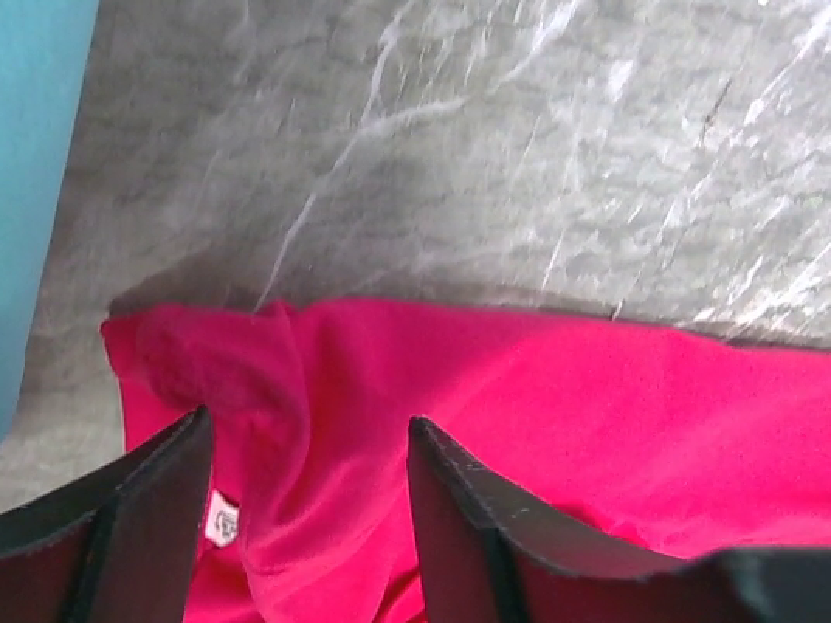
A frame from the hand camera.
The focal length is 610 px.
Along the gripper's pointing direction, how far is the fingertip plane from the white label at (222,516) (metres)?
=> 0.011
Does the white label at (222,516) lie on the left-hand or right-hand side of the gripper?
=> left
